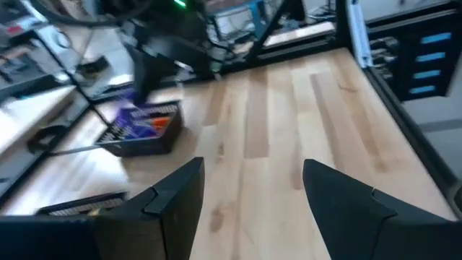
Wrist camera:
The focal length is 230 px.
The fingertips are 7.0 inches off the table.
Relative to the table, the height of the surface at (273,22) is 3.8 inches.
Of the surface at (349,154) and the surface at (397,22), the surface at (397,22) is higher.
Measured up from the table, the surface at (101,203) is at 1.7 inches.
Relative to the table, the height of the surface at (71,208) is 1.8 inches.
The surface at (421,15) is 0.9 inches above the table.
